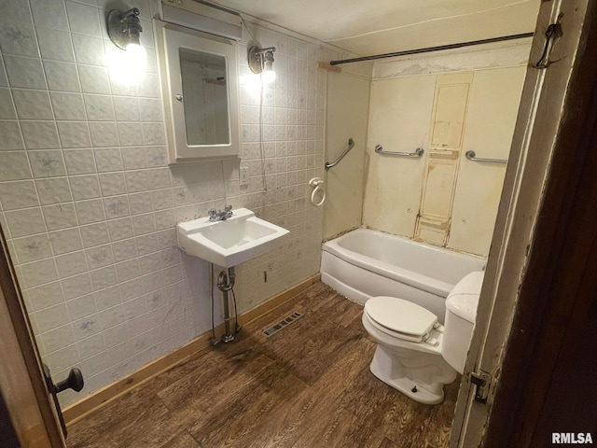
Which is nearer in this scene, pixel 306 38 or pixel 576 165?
pixel 576 165

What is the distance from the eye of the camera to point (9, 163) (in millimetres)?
1148

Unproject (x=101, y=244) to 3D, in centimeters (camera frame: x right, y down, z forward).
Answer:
(-97, 10, 145)

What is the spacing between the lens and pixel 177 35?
4.91 feet

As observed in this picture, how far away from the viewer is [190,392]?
169 cm

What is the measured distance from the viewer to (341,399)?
166 cm

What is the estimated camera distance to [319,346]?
2.05m

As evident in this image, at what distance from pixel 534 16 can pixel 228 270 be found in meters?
2.39

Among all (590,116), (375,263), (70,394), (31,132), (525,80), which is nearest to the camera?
(590,116)

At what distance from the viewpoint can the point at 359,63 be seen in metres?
2.68

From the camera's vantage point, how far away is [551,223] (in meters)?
0.42

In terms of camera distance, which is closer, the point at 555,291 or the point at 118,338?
the point at 555,291

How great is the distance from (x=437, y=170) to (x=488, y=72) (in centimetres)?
82

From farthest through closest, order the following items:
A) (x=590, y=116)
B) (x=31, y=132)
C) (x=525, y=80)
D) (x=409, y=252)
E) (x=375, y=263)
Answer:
(x=409, y=252), (x=375, y=263), (x=31, y=132), (x=525, y=80), (x=590, y=116)

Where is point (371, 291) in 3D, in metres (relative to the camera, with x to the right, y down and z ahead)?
(0.62, 0.58, 2.50)

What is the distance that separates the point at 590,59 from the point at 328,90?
2.27 meters

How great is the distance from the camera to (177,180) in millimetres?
1671

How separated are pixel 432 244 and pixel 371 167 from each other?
98 centimetres

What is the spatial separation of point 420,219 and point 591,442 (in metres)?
2.55

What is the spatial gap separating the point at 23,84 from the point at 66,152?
0.27 m

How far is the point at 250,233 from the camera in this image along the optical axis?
1978 millimetres

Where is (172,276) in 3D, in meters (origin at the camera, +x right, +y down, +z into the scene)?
(-0.76, 0.32, 1.77)

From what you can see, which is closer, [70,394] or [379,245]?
[70,394]
